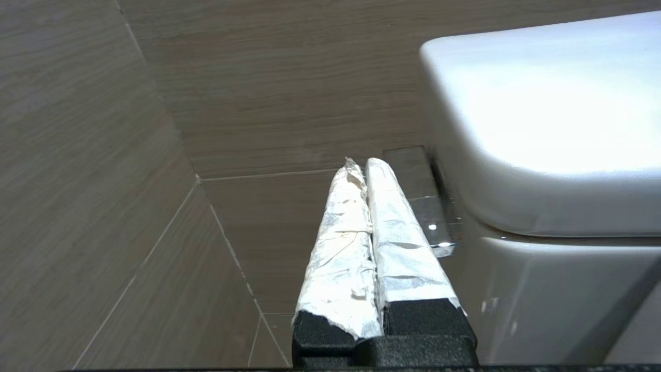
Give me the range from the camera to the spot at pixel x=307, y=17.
~38.0 cm
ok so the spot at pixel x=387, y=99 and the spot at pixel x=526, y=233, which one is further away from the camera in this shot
the spot at pixel x=387, y=99
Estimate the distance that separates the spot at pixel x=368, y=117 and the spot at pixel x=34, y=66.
~34.9 cm
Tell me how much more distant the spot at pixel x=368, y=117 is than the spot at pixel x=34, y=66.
~20.8 cm
